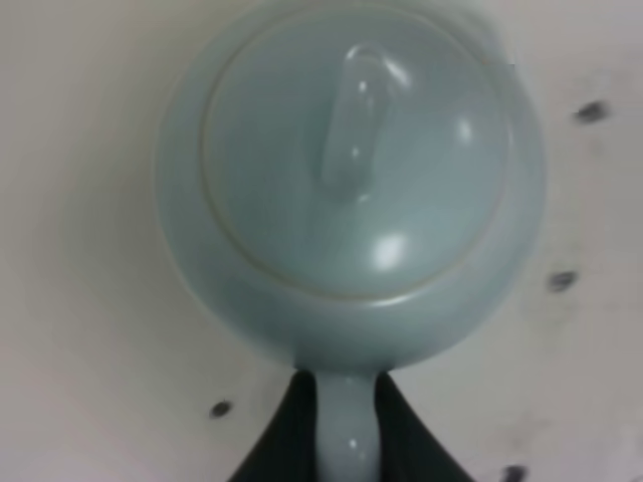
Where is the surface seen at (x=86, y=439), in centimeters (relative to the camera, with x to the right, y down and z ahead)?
(-13.3, 10.9, 34.1)

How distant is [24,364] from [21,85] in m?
0.167

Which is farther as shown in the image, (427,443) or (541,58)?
(541,58)

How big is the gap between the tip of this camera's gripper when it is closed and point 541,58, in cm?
23.1

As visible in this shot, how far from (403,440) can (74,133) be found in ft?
1.067

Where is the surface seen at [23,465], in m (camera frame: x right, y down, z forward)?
(-0.174, 0.128, 0.354)

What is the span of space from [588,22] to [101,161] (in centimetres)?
26.6

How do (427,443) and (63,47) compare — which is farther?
(63,47)

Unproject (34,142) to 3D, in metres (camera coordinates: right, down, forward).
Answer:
(-0.175, -0.060, 0.368)

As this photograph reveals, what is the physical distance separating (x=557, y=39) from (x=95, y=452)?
0.322 metres

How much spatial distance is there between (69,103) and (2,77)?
5.3 cm

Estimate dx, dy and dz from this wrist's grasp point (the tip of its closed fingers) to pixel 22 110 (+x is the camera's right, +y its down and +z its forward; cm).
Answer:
(-18.8, -11.0, 24.9)

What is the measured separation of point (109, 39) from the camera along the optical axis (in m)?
0.361

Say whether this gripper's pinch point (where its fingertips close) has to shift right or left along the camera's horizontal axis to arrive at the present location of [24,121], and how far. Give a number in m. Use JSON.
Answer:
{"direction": "left", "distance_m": 0.186}

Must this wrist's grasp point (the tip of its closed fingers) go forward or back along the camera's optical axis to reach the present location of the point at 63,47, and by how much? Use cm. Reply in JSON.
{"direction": "forward", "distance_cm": 24.5}

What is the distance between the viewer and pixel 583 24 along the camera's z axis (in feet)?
0.956

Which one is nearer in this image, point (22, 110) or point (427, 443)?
point (427, 443)

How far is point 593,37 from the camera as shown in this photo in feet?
0.951

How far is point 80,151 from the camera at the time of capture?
1.173 feet

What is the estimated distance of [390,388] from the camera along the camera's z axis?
0.112 m

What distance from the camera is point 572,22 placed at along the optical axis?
29.3 centimetres

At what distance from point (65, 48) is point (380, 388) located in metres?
0.338

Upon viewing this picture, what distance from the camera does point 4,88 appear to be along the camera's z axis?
378 millimetres

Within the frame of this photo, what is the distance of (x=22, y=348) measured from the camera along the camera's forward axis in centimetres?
35.6

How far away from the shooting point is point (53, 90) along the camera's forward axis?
0.368m
